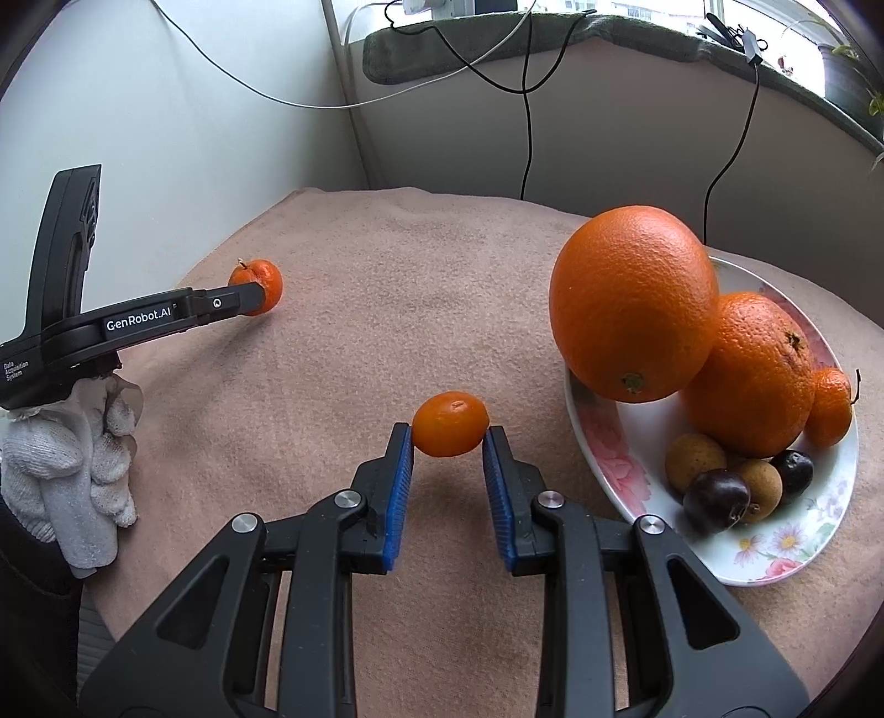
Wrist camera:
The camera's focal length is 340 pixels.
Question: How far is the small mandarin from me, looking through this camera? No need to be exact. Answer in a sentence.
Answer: From the lens, the small mandarin is about 12 cm away.

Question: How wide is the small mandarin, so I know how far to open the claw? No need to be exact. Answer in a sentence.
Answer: For the small mandarin, the width is 3 cm.

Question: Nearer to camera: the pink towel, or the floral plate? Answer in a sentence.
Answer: Of the floral plate and the pink towel, the one nearer the lens is the floral plate.

